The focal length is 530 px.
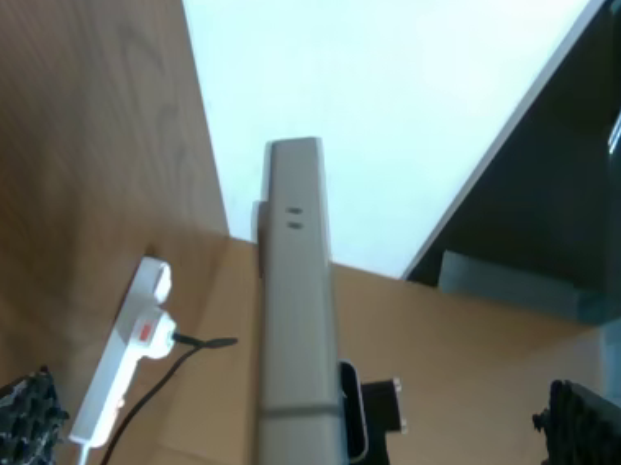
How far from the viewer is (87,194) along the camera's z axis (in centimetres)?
45.1

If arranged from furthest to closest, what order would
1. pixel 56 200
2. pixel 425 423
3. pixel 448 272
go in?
pixel 448 272 → pixel 425 423 → pixel 56 200

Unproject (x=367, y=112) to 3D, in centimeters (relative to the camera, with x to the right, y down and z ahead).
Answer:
(6.7, -14.0, 61.7)

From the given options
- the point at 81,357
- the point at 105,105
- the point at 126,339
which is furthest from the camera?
the point at 126,339

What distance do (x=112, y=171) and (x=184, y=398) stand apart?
1.912ft

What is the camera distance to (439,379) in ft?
3.15

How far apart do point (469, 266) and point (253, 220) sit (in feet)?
1.45

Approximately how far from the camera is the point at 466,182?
70.4cm

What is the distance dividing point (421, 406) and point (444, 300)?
0.687 feet

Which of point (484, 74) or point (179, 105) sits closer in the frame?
point (484, 74)

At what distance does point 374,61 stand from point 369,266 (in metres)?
0.56

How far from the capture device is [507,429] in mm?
925

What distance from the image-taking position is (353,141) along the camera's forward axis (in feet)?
2.22

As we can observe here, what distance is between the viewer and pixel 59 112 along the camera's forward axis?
1.229 ft

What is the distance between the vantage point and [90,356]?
1.838ft

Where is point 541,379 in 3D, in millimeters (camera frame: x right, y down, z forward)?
(422, 267, 969)

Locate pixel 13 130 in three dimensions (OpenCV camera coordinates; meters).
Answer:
(-0.185, -0.064, 0.331)

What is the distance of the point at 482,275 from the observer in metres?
1.06

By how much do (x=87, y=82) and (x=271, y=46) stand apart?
215mm

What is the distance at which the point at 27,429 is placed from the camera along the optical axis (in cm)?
8.3

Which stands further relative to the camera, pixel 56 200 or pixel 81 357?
pixel 81 357

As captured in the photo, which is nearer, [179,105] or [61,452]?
[61,452]

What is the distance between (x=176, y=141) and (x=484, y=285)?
689 millimetres
